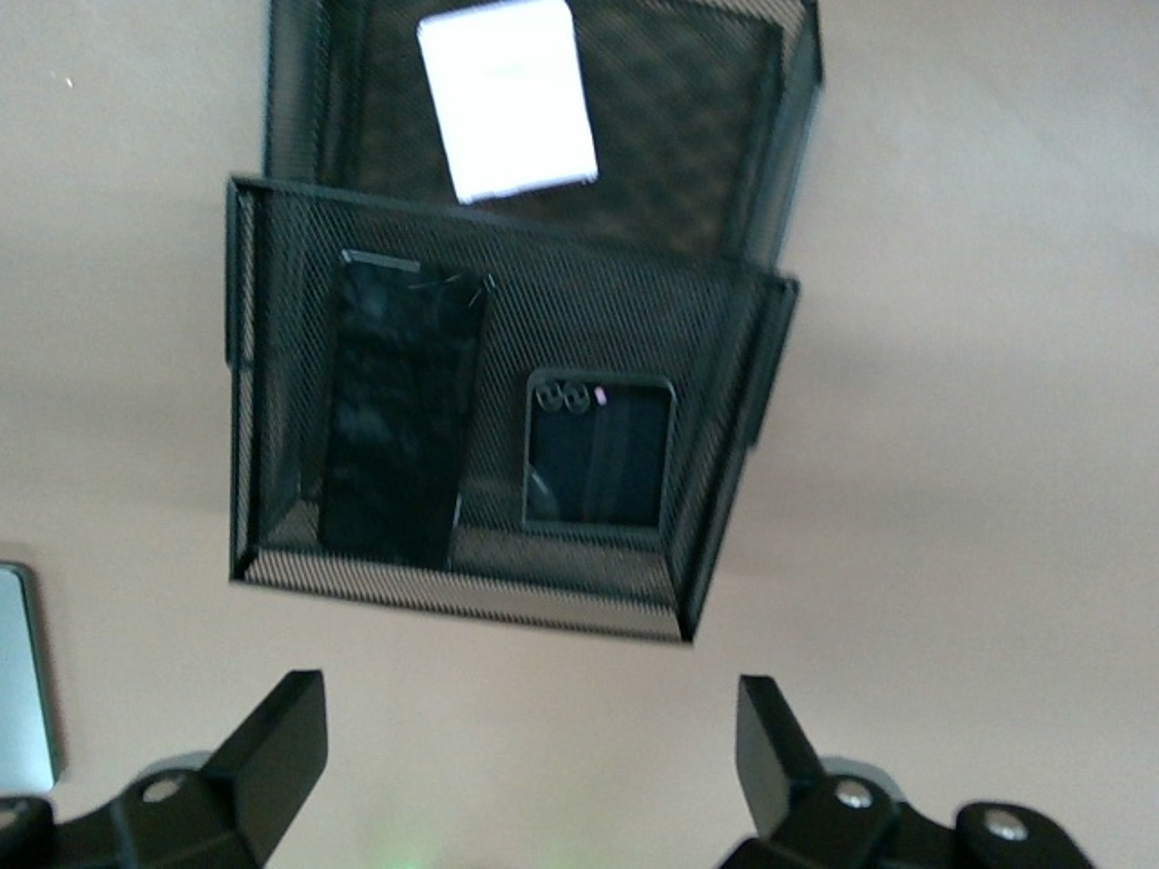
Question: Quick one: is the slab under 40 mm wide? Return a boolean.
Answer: False

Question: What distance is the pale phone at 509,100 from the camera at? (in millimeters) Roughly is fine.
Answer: 347 mm.

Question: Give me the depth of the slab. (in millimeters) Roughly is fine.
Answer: 345 mm.

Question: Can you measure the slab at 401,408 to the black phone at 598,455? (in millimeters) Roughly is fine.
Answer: 100 mm.

